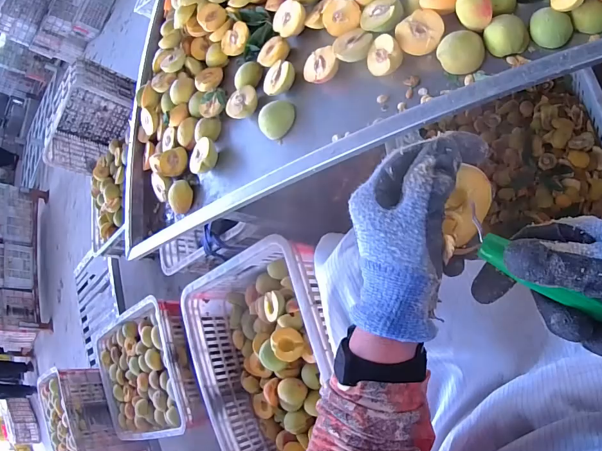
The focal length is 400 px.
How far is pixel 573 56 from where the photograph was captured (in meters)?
0.313

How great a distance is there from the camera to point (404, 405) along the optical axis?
9.92 inches

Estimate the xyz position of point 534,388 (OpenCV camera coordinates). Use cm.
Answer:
(19.8, 15.1, 28.5)

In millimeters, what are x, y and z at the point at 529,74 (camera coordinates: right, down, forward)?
(231, -163, 343)

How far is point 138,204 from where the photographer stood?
0.863 meters

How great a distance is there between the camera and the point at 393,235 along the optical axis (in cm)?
22.3

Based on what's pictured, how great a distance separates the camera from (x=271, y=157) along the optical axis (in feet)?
2.110

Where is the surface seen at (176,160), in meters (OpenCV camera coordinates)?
(-0.261, -0.128, 0.779)

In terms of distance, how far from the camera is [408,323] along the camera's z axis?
0.755 ft

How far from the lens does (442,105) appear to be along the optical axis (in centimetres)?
40.1

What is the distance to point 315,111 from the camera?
23.28 inches

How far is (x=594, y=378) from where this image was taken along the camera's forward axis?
0.246 m
